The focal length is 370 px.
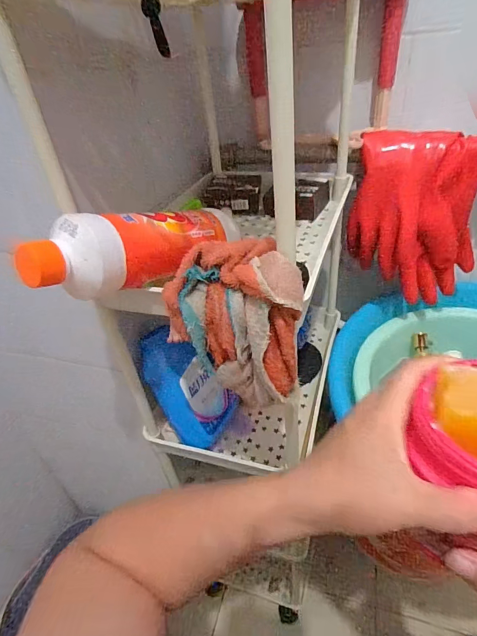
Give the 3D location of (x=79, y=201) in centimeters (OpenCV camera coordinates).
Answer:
(-14.1, -10.3, 33.1)

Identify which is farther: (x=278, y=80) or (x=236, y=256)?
(x=236, y=256)

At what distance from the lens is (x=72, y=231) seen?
0.257m

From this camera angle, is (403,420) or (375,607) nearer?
(403,420)

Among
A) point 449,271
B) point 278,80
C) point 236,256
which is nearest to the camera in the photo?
point 278,80

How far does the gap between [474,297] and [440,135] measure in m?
0.282

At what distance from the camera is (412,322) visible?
24.89 inches

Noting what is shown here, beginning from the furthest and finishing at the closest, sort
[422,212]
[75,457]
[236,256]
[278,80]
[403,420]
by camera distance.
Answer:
[422,212]
[75,457]
[236,256]
[403,420]
[278,80]

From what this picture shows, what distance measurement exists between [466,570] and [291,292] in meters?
0.187

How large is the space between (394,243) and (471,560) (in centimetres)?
40.4

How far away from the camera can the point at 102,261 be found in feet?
0.838

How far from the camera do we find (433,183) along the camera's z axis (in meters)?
0.496

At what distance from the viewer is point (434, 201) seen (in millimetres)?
505

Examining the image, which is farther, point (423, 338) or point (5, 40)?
point (423, 338)

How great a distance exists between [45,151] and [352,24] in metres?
0.350

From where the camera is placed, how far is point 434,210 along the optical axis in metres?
0.509

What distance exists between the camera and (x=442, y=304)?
2.103 ft

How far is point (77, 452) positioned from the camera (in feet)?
1.489

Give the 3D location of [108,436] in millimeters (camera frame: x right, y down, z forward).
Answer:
(-170, 155, 488)

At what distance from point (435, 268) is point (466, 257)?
0.046 meters

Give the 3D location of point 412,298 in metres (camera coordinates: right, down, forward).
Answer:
(0.269, -0.030, 0.577)

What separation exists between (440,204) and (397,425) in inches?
15.77

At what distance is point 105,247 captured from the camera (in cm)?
25.8
